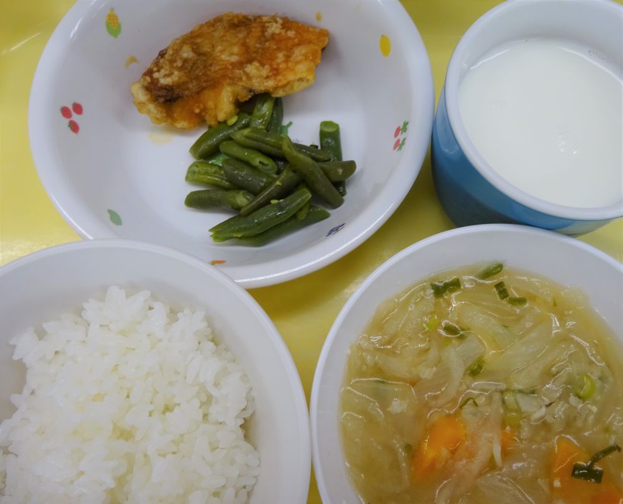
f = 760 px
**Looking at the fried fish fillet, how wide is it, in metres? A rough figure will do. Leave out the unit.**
0.04

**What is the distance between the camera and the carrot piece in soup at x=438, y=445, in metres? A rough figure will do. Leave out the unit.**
0.26

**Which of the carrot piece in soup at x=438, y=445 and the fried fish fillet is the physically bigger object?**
fried fish fillet

